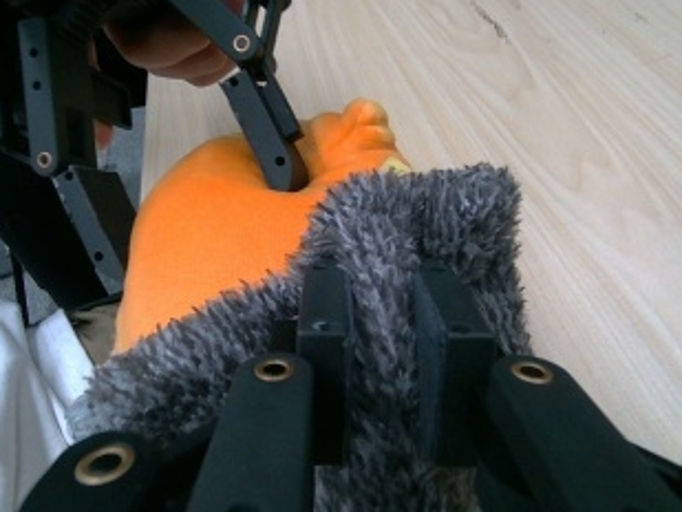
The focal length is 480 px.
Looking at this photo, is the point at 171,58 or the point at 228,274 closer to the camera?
the point at 228,274

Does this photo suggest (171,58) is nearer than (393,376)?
No

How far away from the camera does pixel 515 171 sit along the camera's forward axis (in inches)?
10.15

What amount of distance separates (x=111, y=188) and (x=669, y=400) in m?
0.212

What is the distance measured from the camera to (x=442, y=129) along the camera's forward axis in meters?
0.288

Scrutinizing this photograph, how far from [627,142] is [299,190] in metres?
0.207

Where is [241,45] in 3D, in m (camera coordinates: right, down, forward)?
(-0.029, -0.063, 0.141)

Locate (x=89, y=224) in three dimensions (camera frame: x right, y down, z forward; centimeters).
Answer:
(-7.8, -1.0, 14.6)

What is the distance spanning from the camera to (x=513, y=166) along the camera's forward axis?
26.0 cm

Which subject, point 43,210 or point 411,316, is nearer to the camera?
point 411,316

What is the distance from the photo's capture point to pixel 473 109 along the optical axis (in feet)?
0.962

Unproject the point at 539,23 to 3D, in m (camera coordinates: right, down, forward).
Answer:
(0.137, -0.161, 0.334)

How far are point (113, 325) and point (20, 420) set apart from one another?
0.086m

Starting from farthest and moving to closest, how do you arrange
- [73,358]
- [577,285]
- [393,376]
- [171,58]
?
[73,358] > [577,285] > [171,58] > [393,376]

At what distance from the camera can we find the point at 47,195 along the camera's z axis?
0.429m

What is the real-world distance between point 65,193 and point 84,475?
11.8 centimetres

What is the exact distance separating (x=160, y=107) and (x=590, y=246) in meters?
0.309

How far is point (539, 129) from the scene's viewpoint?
0.273 metres

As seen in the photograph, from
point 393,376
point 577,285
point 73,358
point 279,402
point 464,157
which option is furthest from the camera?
point 73,358

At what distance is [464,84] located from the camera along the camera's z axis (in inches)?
12.19

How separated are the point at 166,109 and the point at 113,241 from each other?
24.4cm

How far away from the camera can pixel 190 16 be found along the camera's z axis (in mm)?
142

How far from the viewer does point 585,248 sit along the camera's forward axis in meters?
0.222
